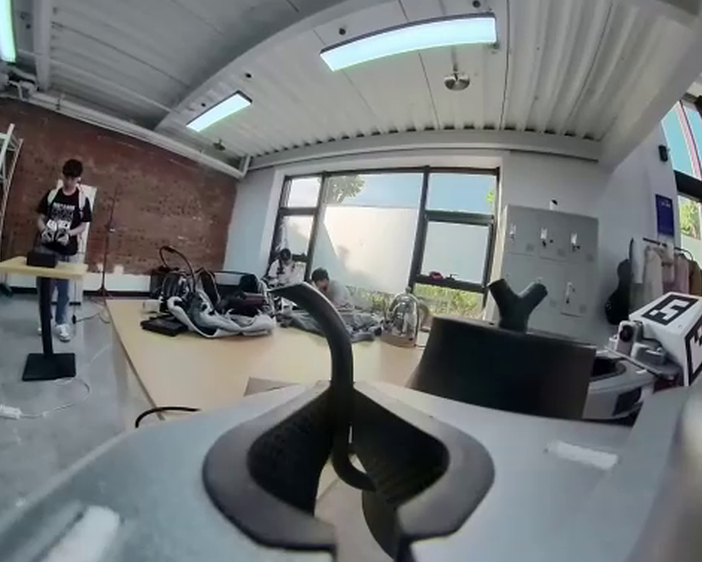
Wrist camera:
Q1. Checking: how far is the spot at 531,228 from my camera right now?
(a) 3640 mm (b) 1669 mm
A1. b

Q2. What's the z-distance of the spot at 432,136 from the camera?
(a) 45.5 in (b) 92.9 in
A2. b

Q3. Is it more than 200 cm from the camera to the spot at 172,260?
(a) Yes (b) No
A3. a

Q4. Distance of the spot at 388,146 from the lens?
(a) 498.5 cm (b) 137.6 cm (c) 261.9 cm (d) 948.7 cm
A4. c

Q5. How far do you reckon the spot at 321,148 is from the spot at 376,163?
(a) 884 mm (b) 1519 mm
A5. a

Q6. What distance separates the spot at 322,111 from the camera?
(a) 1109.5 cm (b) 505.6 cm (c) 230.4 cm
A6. c

